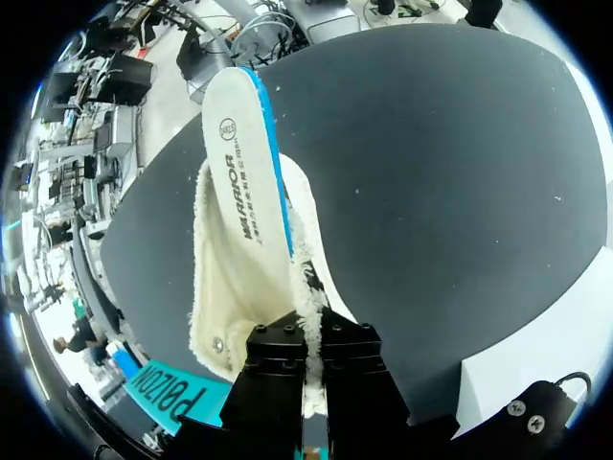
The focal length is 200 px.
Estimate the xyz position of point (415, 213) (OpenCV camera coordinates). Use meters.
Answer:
(0.076, -0.017, 0.137)

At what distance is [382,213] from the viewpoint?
0.469 feet

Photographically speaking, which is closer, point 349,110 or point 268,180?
point 268,180

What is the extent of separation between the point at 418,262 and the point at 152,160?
1.067 feet

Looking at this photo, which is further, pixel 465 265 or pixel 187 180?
pixel 187 180

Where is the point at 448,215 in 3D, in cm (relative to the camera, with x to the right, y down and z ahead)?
(10.4, -1.6, 12.9)

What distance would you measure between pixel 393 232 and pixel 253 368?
0.128m

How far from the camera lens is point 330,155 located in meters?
0.142

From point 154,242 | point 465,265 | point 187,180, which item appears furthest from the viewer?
point 154,242

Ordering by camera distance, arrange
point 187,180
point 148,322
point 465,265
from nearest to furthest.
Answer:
point 465,265 → point 187,180 → point 148,322

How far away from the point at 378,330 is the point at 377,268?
0.063m

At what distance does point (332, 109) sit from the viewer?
13.3 cm

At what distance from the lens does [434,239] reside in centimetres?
13.7

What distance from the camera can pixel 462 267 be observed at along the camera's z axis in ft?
0.441

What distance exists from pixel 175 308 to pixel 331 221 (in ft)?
0.879

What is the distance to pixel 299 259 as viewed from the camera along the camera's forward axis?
93 mm

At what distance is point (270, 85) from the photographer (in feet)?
0.454

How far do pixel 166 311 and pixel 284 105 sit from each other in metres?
0.344

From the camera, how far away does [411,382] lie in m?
0.175

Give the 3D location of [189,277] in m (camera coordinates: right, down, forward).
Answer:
(-0.152, 0.051, 0.213)

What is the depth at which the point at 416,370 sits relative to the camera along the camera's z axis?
16.9cm
